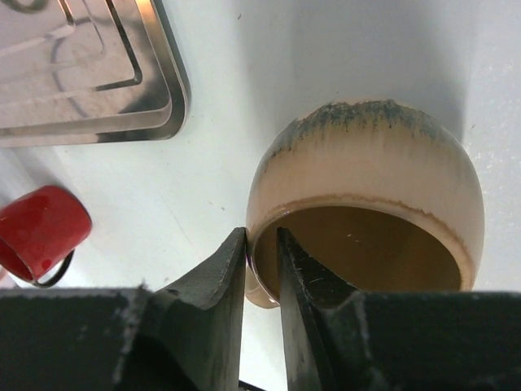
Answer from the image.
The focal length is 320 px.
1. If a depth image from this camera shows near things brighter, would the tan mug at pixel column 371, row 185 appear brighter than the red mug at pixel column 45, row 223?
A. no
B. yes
B. yes
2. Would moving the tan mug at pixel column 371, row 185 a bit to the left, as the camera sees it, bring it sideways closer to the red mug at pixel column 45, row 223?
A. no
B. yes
B. yes
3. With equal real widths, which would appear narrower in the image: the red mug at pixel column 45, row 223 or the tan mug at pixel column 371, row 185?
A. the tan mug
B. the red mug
B. the red mug
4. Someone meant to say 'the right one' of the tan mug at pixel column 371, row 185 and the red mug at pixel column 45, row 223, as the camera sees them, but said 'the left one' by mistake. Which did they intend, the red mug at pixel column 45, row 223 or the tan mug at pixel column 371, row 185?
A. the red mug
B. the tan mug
B. the tan mug
